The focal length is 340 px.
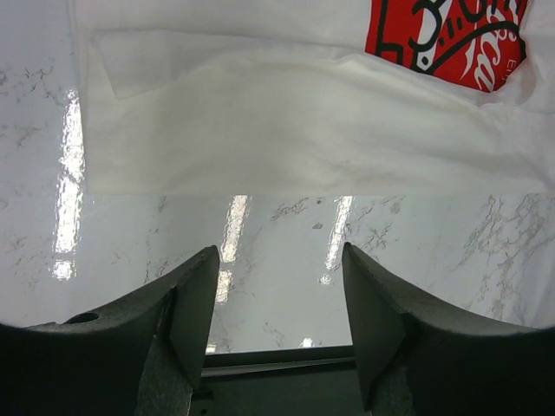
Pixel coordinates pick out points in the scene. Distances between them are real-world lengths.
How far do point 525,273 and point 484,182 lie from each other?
0.640ft

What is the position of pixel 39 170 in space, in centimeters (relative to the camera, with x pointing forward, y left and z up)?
(22.8, 16.5, 2.6)

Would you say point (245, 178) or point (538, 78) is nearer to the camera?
point (245, 178)

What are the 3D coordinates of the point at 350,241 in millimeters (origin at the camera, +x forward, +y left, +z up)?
(351, -70, -33)

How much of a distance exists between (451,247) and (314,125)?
0.804 ft

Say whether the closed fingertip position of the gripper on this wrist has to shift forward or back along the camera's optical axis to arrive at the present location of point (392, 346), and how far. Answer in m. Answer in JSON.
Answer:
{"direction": "back", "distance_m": 0.068}

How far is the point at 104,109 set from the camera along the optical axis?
23.3 centimetres

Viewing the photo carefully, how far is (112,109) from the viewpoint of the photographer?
23.4 centimetres

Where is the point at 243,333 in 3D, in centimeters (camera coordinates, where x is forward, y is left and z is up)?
(33.2, 3.8, -12.2)

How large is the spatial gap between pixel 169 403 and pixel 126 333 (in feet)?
0.117

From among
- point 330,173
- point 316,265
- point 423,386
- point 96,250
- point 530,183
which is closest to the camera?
point 423,386

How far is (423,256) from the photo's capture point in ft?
1.311

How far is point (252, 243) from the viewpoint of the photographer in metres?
0.308

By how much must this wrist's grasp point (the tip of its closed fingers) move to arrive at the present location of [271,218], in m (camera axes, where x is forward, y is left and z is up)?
(0.159, 0.008, 0.010)

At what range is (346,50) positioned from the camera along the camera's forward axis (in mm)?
286

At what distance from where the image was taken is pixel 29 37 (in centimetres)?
20.7

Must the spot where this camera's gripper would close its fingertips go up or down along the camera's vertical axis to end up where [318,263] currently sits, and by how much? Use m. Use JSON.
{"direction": "down", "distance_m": 0.036}

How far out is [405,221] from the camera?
37.2 cm

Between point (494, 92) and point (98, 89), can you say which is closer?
point (98, 89)

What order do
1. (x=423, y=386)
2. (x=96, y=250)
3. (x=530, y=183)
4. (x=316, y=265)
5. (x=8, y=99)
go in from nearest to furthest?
1. (x=423, y=386)
2. (x=8, y=99)
3. (x=96, y=250)
4. (x=316, y=265)
5. (x=530, y=183)

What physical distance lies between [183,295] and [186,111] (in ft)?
0.627

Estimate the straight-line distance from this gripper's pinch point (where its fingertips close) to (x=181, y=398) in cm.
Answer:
7.0

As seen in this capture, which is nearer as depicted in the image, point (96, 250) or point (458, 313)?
point (458, 313)

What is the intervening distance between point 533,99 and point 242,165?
355mm

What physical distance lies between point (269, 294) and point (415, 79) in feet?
0.817

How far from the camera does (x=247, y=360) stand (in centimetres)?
34.4

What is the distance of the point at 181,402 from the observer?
95mm
